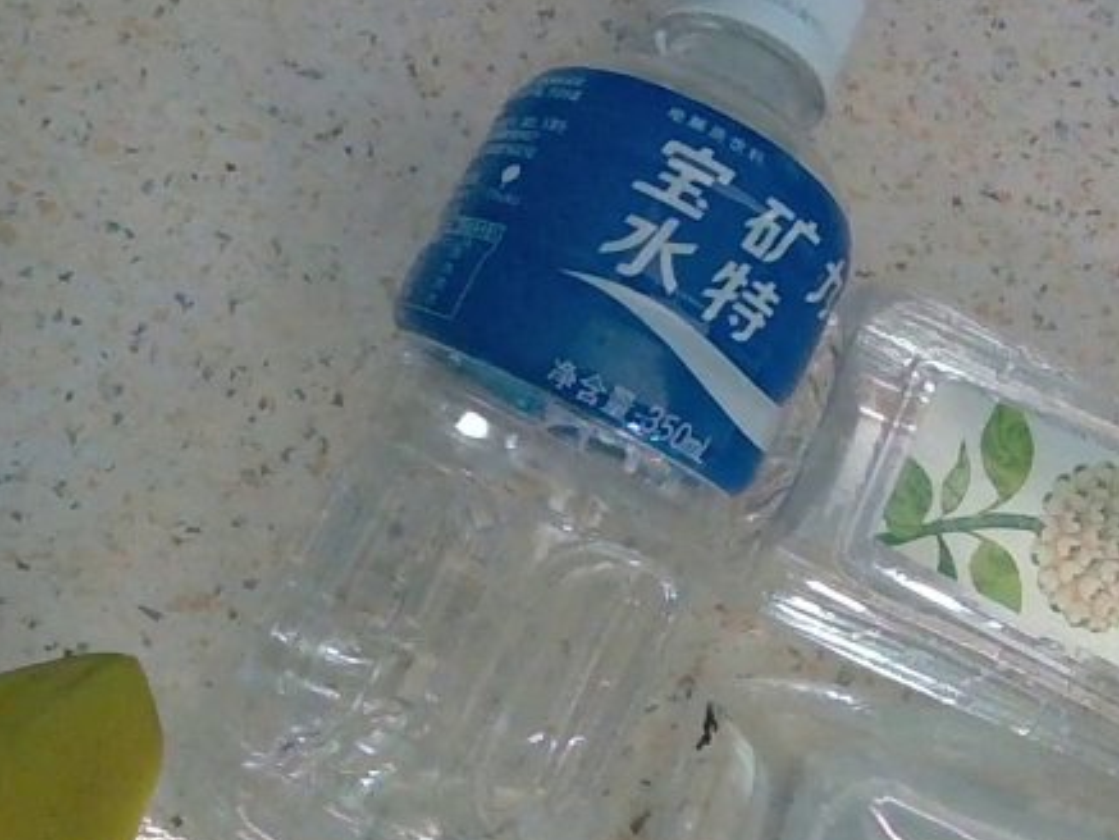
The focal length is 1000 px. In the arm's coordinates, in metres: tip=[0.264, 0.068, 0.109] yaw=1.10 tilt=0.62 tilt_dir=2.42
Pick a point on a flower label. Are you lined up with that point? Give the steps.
Flower label: pixel (1092, 539)
Going straight down, the gripper lands at: (555, 587)
Error right in the picture ~ 0.073 m
Error up in the picture ~ 0.013 m
Picture right, in the arm's axes = (cos(yaw), sin(yaw)) = (cos(1.10), sin(1.10)) = (0.454, 0.891)
Picture up, in the arm's axes = (-sin(yaw), cos(yaw)) = (-0.891, 0.454)
Move = error right * picture right + error up * picture up = 0.073 * (0.454, 0.891) + 0.013 * (-0.891, 0.454) = (0.022, 0.071) m
New position = tip + move = (0.264, 0.068) + (0.022, 0.071) = (0.286, 0.139) m
Length of the move = sqrt(0.022**2 + 0.071**2) = 0.074 m
Lined up (within 0.02 m)? 0.074 >= 0.02, so no
